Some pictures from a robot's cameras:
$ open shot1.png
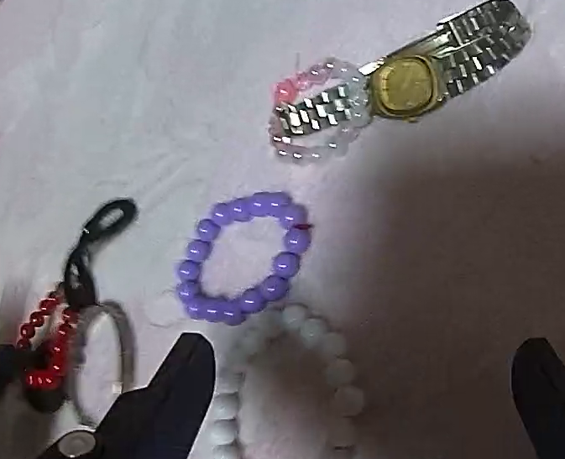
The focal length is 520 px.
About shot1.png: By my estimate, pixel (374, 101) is 18.7 centimetres from the camera.
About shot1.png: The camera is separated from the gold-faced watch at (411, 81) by 17.8 centimetres.
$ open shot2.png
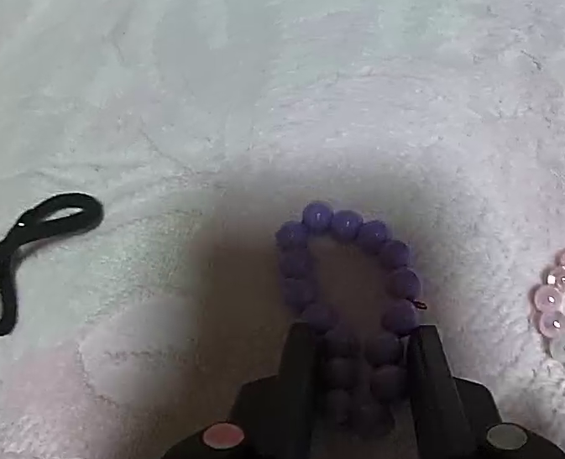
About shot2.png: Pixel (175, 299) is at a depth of 15.5 centimetres.
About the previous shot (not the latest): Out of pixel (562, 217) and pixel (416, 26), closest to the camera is pixel (562, 217).
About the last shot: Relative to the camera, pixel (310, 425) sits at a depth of 8.7 centimetres.
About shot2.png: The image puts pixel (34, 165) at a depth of 22.3 centimetres.
